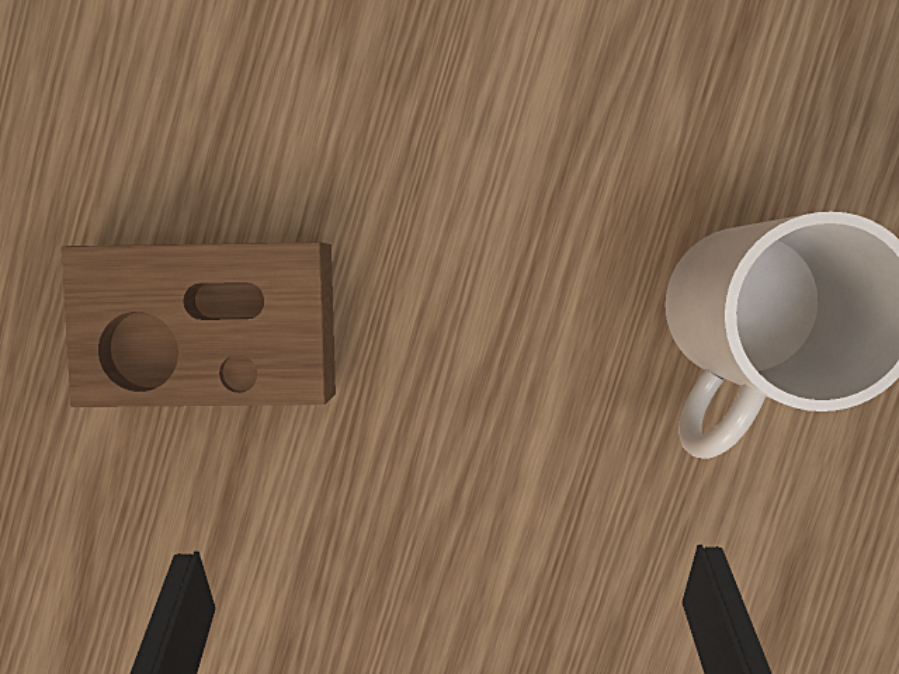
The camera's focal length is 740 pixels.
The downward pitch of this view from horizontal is 85°.
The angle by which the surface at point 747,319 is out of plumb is 90°.
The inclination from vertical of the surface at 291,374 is 90°.
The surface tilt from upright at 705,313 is 0°.
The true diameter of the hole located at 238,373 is 2 centimeters.
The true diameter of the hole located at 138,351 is 4 centimeters.
